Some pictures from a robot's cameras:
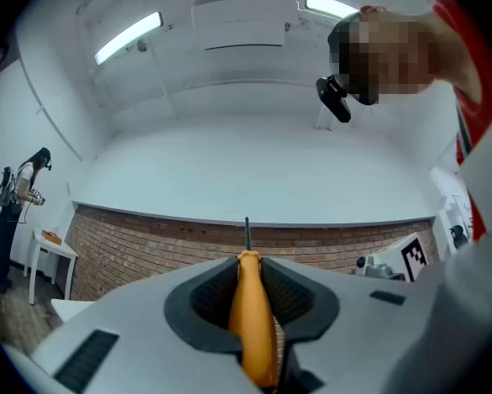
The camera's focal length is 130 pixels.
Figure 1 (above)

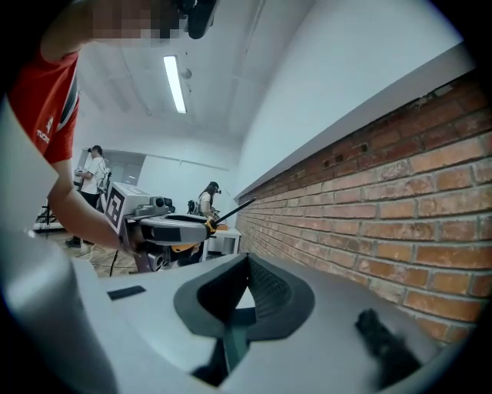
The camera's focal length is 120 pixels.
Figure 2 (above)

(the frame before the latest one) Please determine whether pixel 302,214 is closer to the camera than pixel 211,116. Yes.
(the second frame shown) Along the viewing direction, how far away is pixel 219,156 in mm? 2886
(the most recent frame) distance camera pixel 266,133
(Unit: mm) 1082
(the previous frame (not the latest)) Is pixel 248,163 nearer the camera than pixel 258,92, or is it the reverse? pixel 248,163
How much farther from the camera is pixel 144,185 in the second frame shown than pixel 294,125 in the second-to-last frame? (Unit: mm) 838
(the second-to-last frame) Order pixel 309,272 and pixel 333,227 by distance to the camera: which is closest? pixel 309,272
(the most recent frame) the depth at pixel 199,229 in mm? 154
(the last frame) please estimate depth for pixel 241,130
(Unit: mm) 2750
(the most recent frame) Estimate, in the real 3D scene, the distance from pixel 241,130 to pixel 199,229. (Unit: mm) 3120
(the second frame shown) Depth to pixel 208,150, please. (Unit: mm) 2829
